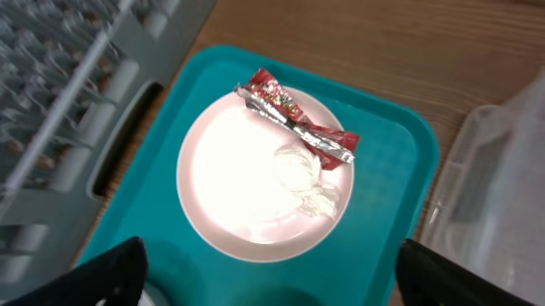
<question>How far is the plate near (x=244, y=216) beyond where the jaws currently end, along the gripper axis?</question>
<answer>16.9 centimeters</answer>
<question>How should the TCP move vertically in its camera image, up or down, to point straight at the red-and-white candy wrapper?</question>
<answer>Up</answer>
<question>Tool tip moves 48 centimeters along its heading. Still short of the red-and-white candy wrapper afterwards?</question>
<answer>No</answer>
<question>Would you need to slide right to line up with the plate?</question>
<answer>No</answer>
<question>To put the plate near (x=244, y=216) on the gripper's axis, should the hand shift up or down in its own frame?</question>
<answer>Down</answer>
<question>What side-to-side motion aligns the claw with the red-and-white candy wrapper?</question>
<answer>Left 0.7 centimeters</answer>
